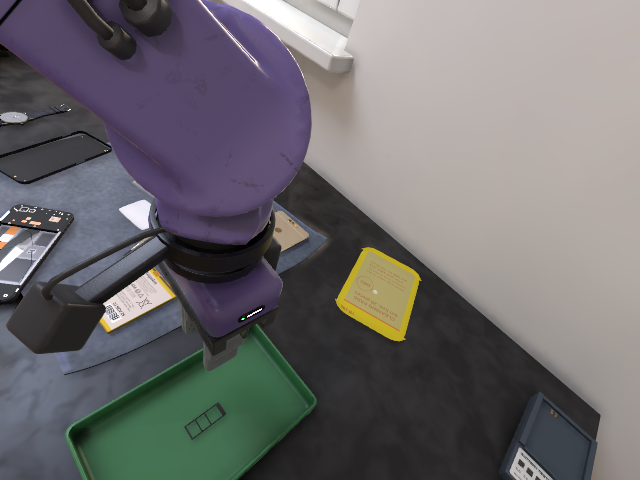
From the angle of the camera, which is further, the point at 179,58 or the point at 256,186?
the point at 256,186

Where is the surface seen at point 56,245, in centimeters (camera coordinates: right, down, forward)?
(-33.8, 0.7, 42.6)

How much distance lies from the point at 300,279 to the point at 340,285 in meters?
0.066

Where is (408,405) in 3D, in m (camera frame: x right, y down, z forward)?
(0.111, 0.208, 0.418)

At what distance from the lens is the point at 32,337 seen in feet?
0.450

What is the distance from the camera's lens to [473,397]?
0.455 metres

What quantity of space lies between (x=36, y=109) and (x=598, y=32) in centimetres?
87.4

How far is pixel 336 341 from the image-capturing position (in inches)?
17.81

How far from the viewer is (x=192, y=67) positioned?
10.9 centimetres

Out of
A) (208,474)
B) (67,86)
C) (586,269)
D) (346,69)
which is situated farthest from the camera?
(346,69)

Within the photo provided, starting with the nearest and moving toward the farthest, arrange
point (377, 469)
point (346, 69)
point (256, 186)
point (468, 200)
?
point (256, 186) → point (377, 469) → point (468, 200) → point (346, 69)

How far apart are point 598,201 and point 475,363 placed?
0.278 meters

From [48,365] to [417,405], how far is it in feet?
1.359

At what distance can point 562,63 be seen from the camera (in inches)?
16.41

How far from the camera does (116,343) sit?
14.31 inches

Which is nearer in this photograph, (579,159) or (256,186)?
(256,186)

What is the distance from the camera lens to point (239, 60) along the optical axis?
0.114 m

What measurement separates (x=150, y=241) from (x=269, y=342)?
0.259 metres

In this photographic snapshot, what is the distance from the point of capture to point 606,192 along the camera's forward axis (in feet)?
1.403

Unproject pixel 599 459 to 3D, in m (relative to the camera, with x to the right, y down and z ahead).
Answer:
(0.456, 0.358, 0.541)

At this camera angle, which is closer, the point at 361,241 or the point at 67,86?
the point at 67,86

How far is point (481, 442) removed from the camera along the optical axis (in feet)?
1.353

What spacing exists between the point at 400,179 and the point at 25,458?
0.609 metres
